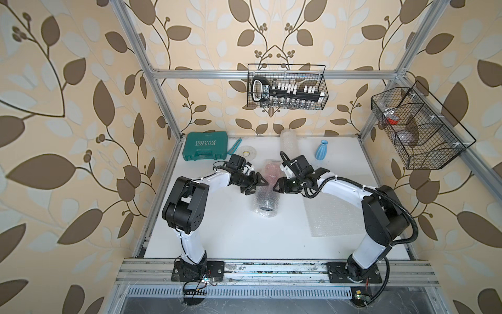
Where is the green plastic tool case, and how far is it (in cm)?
(213, 144), 111.9 cm
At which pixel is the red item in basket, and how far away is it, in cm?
(393, 122), 82.9 cm
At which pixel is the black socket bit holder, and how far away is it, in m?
(262, 89), 0.858 m
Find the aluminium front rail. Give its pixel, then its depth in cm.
(129, 271), 77.1 cm
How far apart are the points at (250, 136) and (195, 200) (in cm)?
77.0
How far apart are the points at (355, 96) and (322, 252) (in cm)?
81.0
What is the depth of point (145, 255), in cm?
80.6
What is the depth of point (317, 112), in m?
1.127
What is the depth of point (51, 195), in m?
0.511
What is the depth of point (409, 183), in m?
0.891
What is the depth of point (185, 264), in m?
0.651
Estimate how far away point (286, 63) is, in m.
0.907
